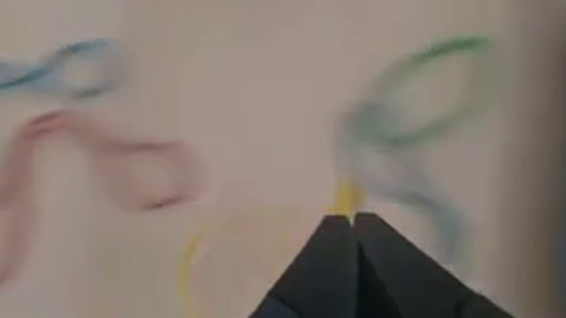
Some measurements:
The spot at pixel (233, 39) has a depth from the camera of 11.5 inches.
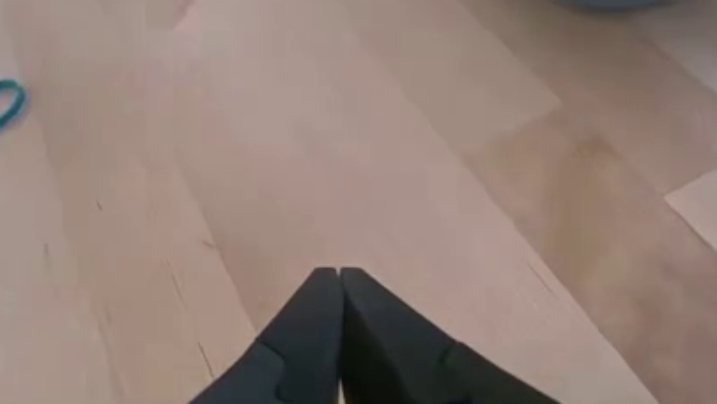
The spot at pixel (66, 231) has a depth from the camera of 8.1 inches.
